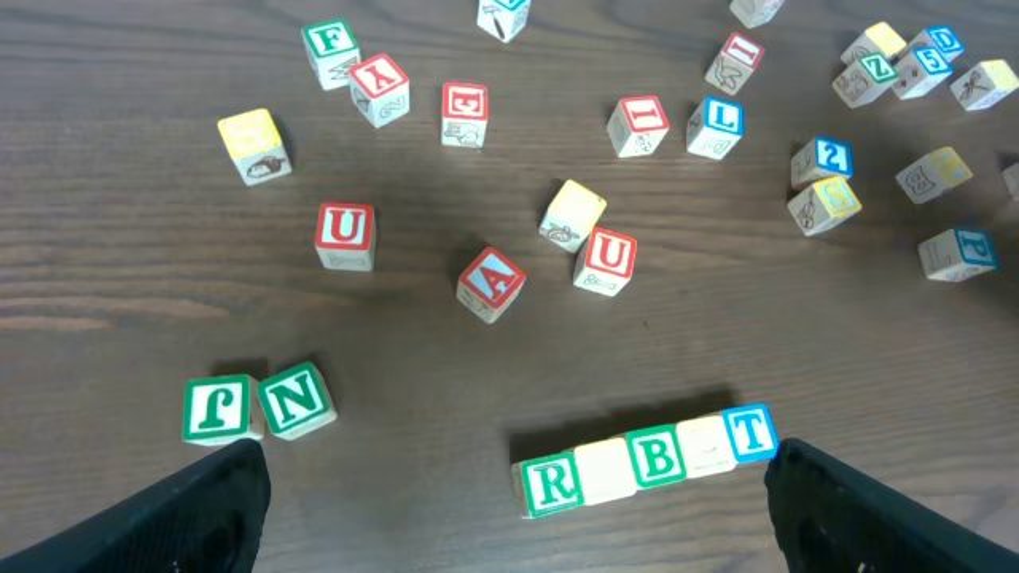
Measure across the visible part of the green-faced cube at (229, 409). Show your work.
Actual size ≈ 3.3 cm
Opposite edges: (184, 415), (255, 406)
Size in pixels = √((255 − 184)² + (415 − 406)²) = 72 px
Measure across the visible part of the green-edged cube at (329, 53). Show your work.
Actual size ≈ 3.2 cm
Opposite edges: (311, 60), (357, 45)
Size in pixels = √((357 − 311)² + (60 − 45)²) = 48 px
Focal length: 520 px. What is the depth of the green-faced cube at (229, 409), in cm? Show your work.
Depth = focal length × actual size ÷ size in pixels = 520 × 3.3 ÷ 72 = 23.8 cm
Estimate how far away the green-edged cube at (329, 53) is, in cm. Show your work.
Depth = focal length × actual size ÷ size in pixels = 520 × 3.2 ÷ 48 = 34.7 cm
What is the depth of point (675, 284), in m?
0.355
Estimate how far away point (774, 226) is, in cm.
38.7
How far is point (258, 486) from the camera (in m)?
0.095
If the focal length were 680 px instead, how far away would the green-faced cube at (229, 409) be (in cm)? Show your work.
Depth = focal length × actual size ÷ size in pixels = 680 × 3.3 ÷ 72 = 31.2 cm
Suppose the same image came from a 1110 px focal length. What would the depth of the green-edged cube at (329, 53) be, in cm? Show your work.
Depth = focal length × actual size ÷ size in pixels = 1110 × 3.2 ÷ 48 = 74.0 cm
